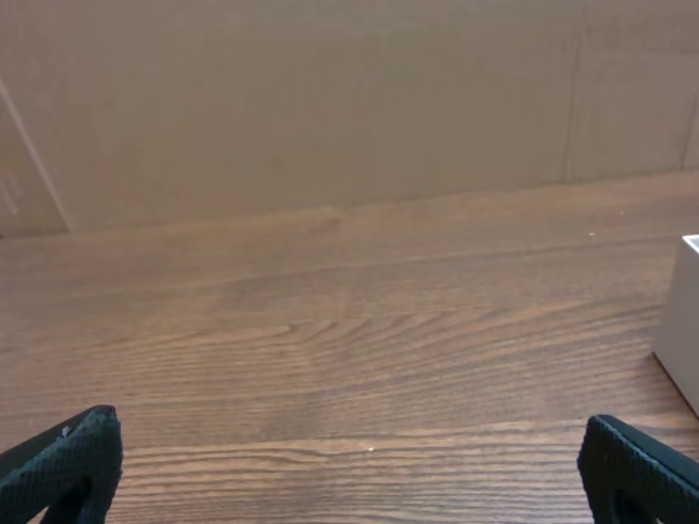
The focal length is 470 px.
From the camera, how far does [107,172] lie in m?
0.610

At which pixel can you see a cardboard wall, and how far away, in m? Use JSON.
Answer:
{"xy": [322, 101], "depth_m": 0.556}

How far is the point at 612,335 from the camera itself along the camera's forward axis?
1.139ft

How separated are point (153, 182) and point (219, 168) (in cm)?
9.1

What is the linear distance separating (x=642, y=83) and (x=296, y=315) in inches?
18.73

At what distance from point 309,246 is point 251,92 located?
195 millimetres

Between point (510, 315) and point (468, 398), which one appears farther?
point (510, 315)

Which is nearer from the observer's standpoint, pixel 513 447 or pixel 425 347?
pixel 513 447

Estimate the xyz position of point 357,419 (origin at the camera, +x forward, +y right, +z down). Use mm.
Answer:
(309, 5, 104)

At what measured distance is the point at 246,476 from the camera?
28.2 centimetres

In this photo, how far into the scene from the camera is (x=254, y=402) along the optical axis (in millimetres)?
334

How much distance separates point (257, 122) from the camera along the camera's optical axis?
0.571m

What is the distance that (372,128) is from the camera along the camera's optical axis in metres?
0.571

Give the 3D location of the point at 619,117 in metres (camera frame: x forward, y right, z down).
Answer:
(0.557, 0.322, -0.173)

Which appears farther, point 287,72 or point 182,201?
point 182,201

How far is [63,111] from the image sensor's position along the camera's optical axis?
0.570 meters

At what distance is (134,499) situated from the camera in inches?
10.91

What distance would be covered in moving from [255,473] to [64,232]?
531 mm
